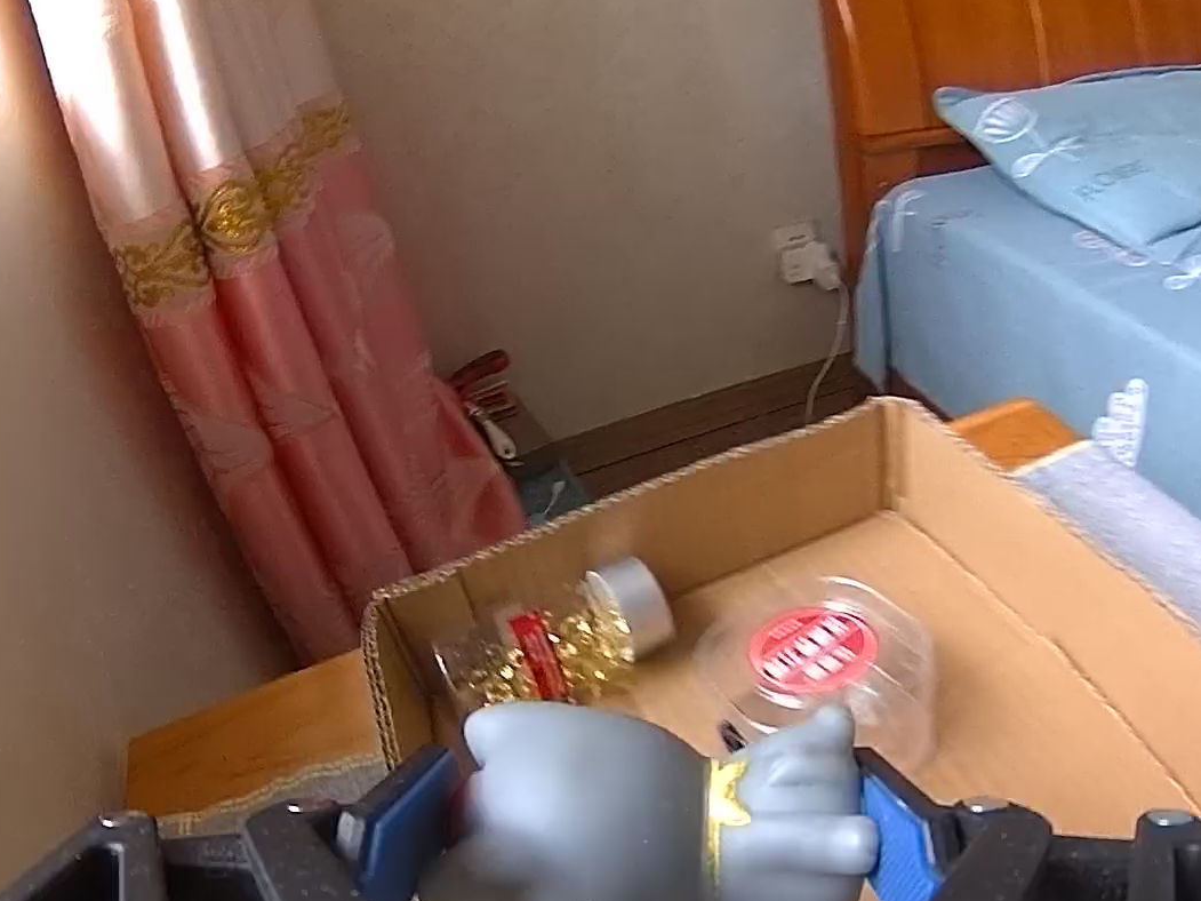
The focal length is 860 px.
the red label at (815, 651) depth (cm):
28.8
width of the red label at (815, 651) (cm):
4.5
